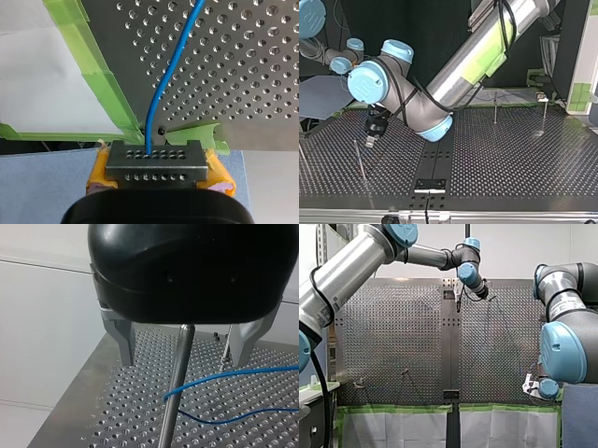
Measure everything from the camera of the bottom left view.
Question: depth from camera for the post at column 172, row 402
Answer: Estimated at 23.0 centimetres.

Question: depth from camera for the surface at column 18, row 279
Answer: Estimated at 117.4 centimetres.

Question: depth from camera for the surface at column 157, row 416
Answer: Estimated at 35.8 centimetres.

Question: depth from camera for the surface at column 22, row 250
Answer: Estimated at 134.0 centimetres.

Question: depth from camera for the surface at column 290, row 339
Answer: Estimated at 115.7 centimetres.

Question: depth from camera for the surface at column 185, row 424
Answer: Estimated at 35.2 centimetres.

